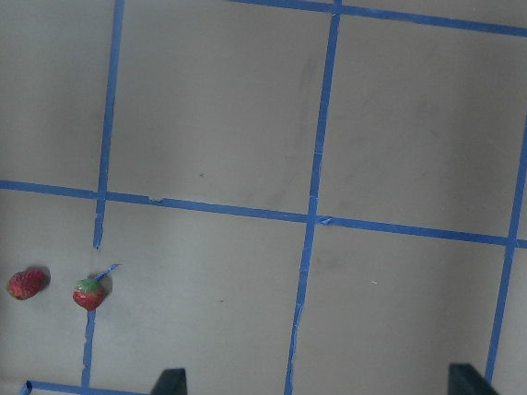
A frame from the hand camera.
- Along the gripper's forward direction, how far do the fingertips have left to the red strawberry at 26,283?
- 12.2 inches.
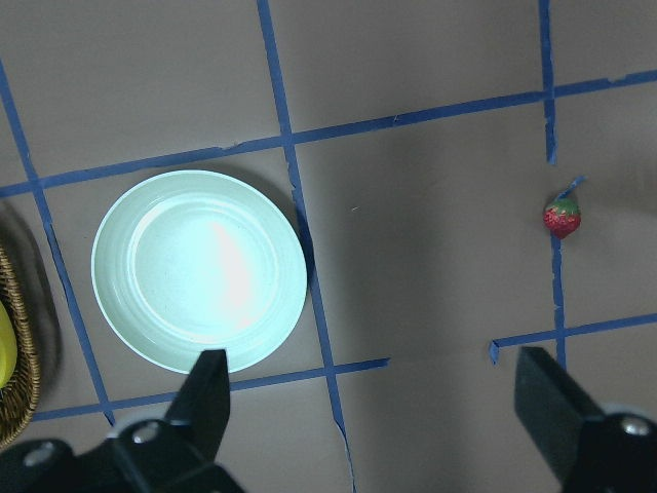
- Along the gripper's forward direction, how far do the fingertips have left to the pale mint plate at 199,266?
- 11.6 inches.
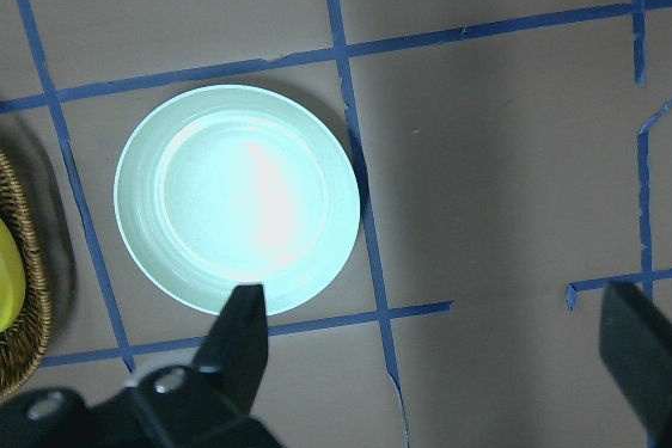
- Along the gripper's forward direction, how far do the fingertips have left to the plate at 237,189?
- 11.9 inches.
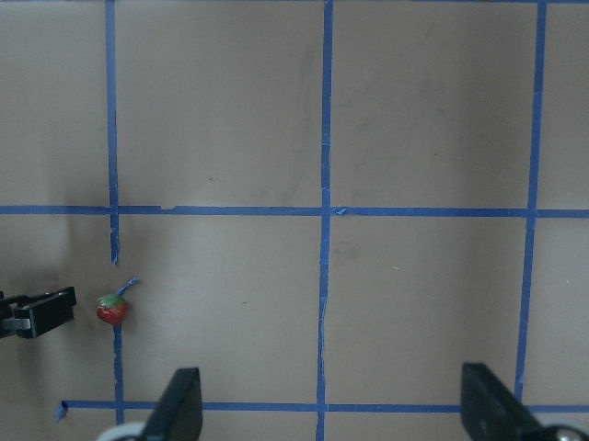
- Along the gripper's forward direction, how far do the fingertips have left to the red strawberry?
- 12.2 inches.
